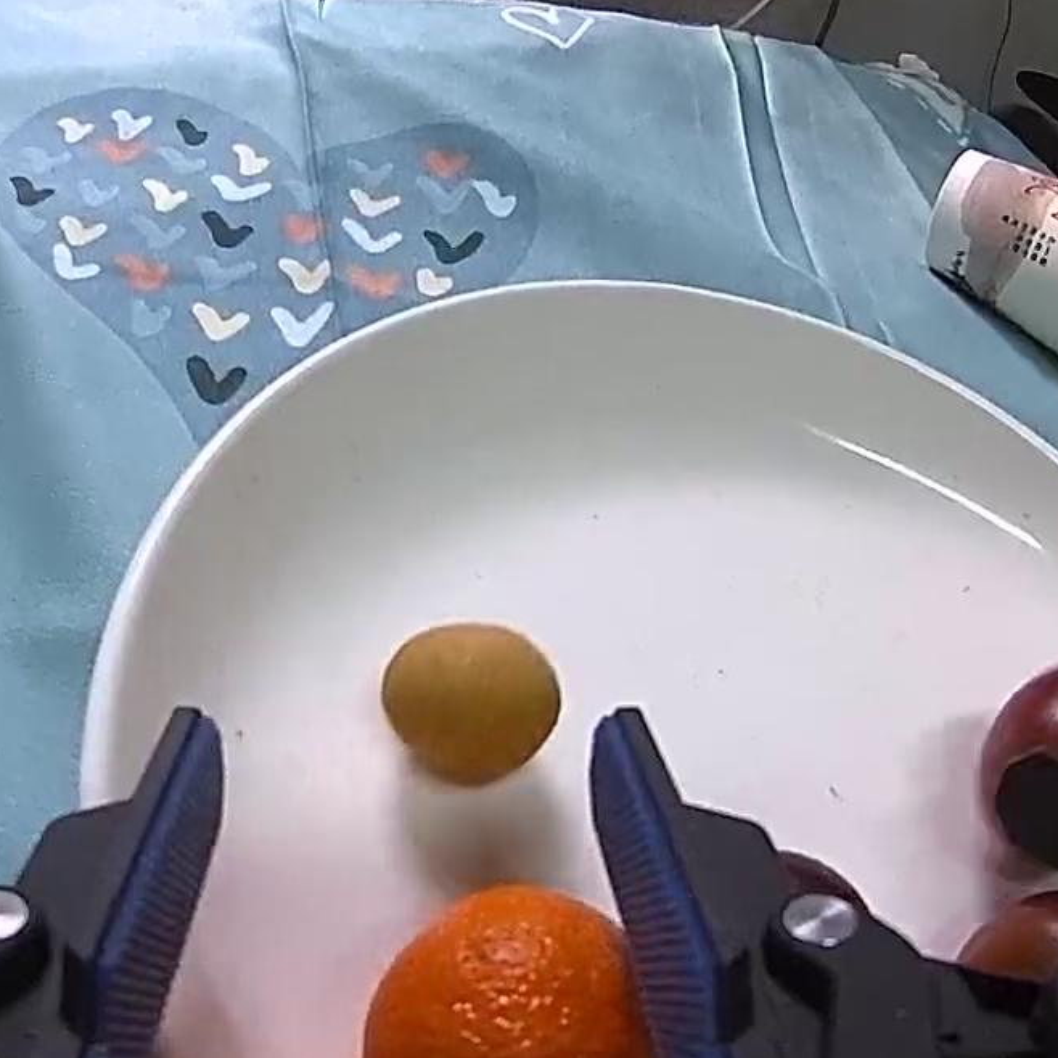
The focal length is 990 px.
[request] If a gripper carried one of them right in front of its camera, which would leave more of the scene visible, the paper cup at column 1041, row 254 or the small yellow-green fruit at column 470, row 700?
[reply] The small yellow-green fruit.
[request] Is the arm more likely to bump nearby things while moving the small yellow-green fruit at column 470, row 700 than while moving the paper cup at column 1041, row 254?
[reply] No.
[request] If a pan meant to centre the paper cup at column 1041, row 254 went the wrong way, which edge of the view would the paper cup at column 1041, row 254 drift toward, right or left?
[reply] Right.
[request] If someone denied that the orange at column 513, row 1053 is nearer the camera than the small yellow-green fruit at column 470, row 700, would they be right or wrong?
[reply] Wrong.
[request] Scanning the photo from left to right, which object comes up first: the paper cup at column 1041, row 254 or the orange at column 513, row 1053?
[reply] The orange.
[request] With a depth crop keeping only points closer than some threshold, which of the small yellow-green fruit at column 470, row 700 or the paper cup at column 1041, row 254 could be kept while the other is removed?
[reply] The small yellow-green fruit.
